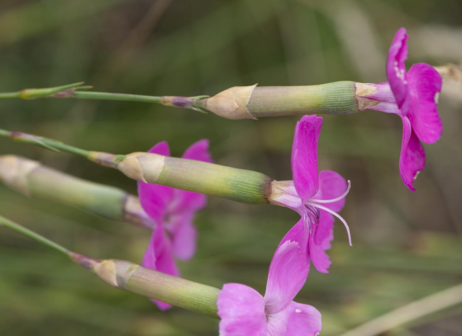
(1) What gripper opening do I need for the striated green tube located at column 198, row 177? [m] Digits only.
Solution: 0.005
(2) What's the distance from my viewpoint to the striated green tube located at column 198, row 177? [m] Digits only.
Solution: 0.116
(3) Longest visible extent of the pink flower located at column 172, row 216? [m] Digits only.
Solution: 0.032
